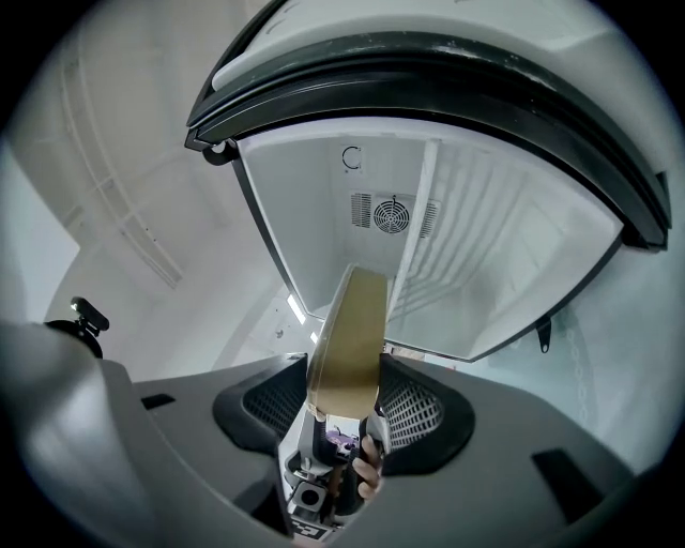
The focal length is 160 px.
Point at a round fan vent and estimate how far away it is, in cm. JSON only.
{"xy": [391, 215], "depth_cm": 33.6}
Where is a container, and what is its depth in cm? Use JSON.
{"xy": [350, 337], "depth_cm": 11.0}
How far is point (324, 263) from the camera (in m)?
0.39
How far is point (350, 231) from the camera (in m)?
0.42
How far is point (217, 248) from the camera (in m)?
1.75
